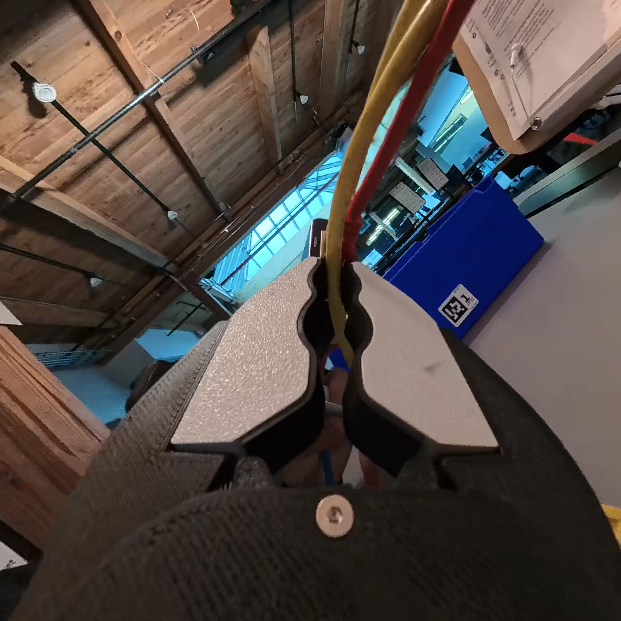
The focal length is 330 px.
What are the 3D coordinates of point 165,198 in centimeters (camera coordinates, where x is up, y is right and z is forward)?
(150.1, -187.2, 440.3)

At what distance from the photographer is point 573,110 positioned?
0.291 m

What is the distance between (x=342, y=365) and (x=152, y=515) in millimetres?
346

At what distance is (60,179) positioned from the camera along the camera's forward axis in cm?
310.9

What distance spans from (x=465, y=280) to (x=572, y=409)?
0.685 ft

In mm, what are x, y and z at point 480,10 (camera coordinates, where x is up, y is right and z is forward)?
(360, 206, 350)

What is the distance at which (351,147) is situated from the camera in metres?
0.098

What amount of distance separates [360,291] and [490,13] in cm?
45.5

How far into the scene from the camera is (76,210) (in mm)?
3186

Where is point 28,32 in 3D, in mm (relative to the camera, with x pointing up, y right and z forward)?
(1780, -1778, 2122)

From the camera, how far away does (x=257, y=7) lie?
2.594 meters

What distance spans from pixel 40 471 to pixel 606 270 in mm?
1031

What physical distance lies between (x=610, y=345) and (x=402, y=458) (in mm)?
181

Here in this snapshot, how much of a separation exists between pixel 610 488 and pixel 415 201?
316.6cm

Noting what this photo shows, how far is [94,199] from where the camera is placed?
3.578 metres

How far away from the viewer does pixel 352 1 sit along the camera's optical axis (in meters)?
4.005

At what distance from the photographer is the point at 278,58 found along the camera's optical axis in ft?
12.727

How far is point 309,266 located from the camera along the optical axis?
12.1 cm
